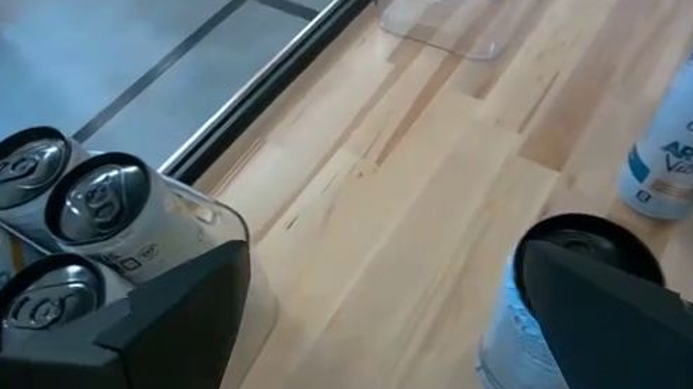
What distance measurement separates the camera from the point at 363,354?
0.32 metres

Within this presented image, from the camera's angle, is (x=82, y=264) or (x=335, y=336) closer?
(x=82, y=264)

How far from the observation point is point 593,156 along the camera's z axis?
37.6cm

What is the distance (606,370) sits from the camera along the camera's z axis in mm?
79

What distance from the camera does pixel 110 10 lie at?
2212mm

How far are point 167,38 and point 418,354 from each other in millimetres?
2068

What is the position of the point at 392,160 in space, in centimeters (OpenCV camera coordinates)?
(4.1, -3.0, 40.5)

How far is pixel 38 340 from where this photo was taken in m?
0.06

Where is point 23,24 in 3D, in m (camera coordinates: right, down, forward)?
(-1.625, -0.855, 2.261)

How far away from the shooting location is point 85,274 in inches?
8.05

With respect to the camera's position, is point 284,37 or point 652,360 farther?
point 284,37

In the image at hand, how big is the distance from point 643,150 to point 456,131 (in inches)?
5.91

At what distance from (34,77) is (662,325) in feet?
8.11

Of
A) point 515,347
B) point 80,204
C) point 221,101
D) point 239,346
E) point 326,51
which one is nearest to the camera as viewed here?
point 515,347

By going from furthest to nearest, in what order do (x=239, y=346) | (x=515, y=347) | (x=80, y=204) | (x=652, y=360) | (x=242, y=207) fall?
(x=242, y=207) → (x=239, y=346) → (x=80, y=204) → (x=515, y=347) → (x=652, y=360)

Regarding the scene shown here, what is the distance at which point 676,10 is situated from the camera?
17.81 inches

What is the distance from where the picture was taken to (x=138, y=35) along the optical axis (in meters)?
2.07

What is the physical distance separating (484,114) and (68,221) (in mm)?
340

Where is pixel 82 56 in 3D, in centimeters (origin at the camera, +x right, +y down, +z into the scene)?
(-119.5, -62.4, 204.2)

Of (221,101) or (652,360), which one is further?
(221,101)

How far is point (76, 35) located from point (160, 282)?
2529mm

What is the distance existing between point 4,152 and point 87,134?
172.1 cm

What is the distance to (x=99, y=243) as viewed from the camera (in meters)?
0.21
